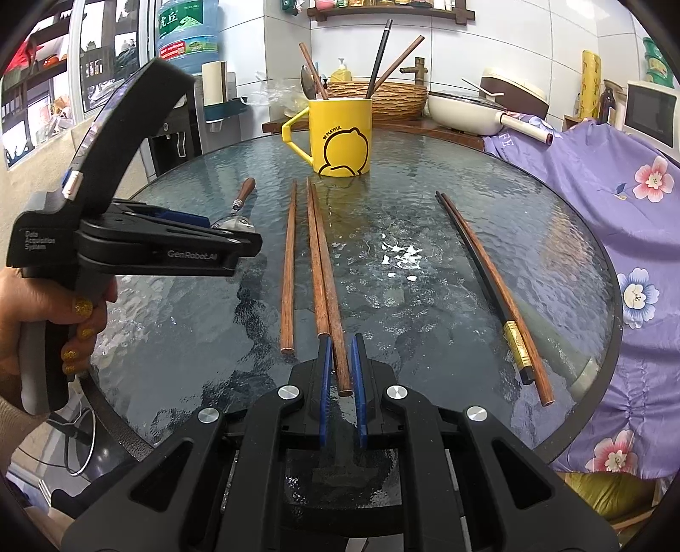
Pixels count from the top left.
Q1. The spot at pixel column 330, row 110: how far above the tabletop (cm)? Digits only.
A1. 9.2

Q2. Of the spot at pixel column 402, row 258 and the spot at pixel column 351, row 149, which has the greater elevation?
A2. spot at pixel column 351, row 149

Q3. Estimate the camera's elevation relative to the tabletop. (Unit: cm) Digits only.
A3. 11.8

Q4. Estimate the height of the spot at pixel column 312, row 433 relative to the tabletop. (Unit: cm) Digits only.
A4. 4.2

